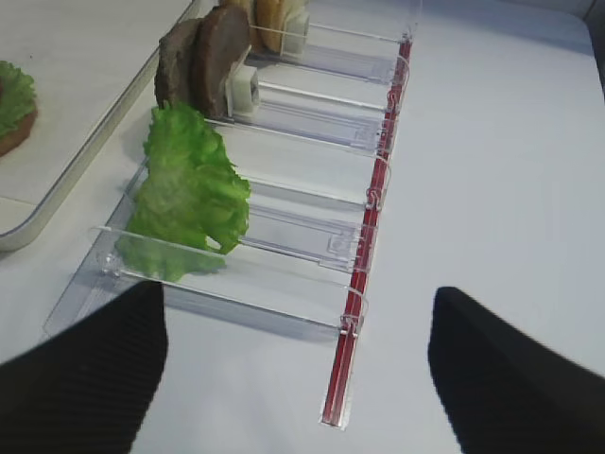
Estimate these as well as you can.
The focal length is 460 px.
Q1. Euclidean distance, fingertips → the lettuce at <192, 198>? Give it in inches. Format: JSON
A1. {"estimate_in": 7}

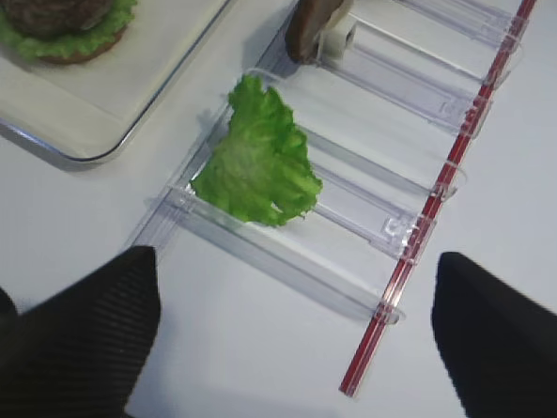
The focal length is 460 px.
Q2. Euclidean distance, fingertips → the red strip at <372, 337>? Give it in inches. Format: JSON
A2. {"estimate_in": 9}

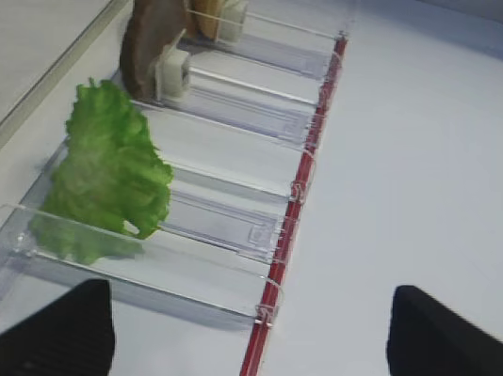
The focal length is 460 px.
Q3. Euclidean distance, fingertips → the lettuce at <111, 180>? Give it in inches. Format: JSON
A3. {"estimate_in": 7}

